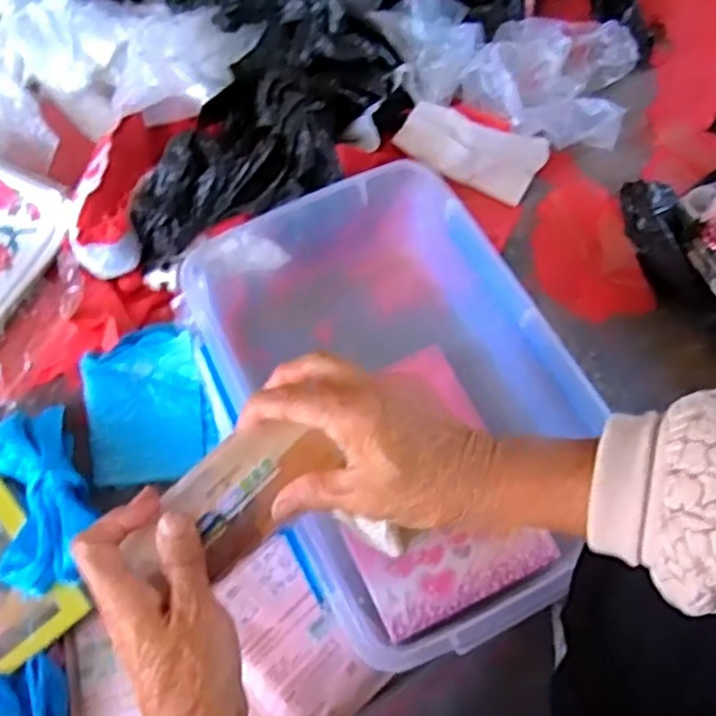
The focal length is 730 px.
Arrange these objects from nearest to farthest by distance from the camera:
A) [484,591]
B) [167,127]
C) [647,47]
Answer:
1. [484,591]
2. [167,127]
3. [647,47]

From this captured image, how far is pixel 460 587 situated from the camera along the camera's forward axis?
0.553 m

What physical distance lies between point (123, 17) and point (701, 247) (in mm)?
654

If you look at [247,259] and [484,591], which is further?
[247,259]

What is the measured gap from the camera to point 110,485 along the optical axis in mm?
623

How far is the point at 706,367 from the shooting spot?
25.81 inches

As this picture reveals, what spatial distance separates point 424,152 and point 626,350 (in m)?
0.276

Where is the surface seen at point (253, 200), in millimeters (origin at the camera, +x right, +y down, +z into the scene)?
(-93, -139, 646)

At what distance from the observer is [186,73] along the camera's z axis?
702 millimetres

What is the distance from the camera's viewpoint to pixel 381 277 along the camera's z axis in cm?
68.8

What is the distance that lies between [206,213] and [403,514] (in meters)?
0.378

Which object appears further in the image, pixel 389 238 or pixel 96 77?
pixel 96 77

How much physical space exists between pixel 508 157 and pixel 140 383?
42.1 cm

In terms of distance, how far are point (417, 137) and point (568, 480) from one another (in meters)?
0.482

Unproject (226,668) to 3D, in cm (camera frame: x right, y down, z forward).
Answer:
(-6.1, 14.3, 33.4)

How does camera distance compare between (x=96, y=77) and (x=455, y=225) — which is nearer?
(x=455, y=225)

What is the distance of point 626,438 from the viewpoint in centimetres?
32.9

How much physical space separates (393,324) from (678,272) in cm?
26.9

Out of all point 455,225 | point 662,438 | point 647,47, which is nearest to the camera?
point 662,438

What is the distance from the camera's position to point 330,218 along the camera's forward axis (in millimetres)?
654

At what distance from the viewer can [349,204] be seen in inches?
25.50

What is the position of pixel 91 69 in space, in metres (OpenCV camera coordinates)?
(-0.291, -0.314, 0.793)

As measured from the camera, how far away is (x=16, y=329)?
2.122 feet
